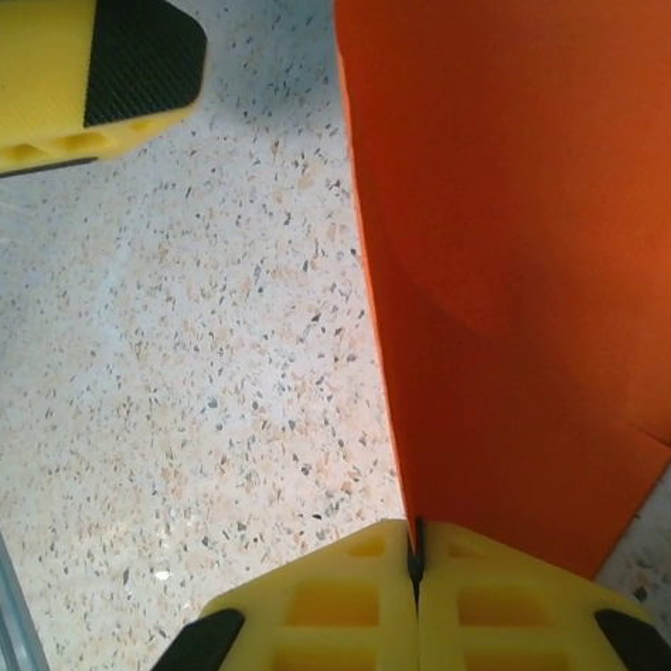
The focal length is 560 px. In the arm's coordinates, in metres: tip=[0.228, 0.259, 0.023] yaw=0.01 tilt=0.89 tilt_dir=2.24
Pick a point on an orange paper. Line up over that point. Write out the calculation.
Orange paper: at (588, 176)
Going straight down, the gripper lands at: (472, 539)
Offset right in the picture ≈ 0.030 m
Offset up in the picture ≈ 0.064 m
Picture right, in the arm's axes = (cos(yaw), sin(yaw)) = (cos(0.01), sin(0.01)) = (1.000, 0.010)
Picture up, in the arm's axes = (-sin(yaw), cos(yaw)) = (-0.010, 1.000)
Move = offset right · picture right + offset up · picture up = 0.030 · (1.000, 0.010) + 0.064 · (-0.010, 1.000) = (0.029, 0.064) m
New position = tip + move = (0.228, 0.259) + (0.029, 0.064) = (0.257, 0.323) m
Distance to move = √(0.029² + 0.064²) = 0.070 m
Lined up before moving (within 0.02 m)? 0.070 ≥ 0.02, so no
